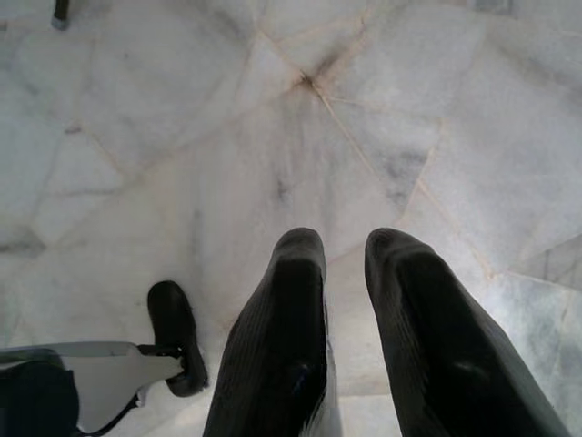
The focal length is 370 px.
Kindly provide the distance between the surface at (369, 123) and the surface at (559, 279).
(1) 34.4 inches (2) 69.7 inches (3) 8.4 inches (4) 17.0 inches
4
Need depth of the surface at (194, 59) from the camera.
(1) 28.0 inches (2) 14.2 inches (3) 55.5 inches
1
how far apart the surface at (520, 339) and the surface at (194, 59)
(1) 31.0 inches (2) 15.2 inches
1
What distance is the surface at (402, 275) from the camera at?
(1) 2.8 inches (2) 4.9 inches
1
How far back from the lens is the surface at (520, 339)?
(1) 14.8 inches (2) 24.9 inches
2
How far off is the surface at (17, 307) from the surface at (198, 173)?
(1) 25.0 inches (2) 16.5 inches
2
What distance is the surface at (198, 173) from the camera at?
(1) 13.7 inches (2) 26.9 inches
2
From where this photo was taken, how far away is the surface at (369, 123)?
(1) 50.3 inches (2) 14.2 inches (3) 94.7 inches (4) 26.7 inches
4
